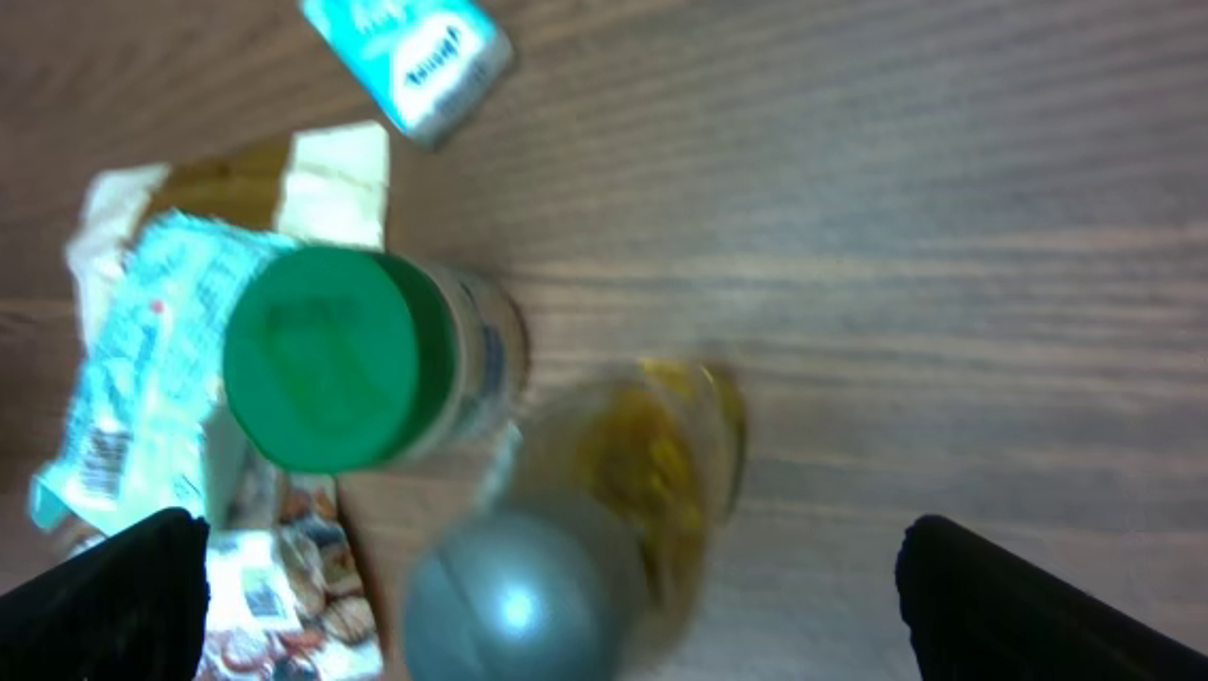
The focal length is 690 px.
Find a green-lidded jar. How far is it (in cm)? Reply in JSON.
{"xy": [375, 339], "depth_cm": 18.7}
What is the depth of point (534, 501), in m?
0.097
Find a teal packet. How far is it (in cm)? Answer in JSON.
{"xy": [428, 52], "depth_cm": 25.4}
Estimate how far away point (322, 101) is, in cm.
29.8
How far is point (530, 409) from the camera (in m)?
0.262
